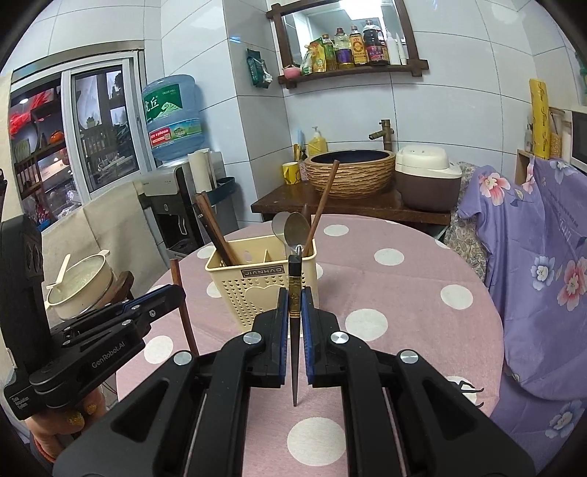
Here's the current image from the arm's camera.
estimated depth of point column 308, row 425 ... 21 cm
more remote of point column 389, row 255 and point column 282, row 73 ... point column 282, row 73
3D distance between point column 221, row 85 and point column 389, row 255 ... 94 cm
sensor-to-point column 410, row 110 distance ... 86 cm
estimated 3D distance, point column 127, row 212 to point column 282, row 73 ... 110 cm
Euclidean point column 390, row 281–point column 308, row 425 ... 31 cm
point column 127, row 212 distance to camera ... 88 cm
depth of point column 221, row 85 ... 79 cm
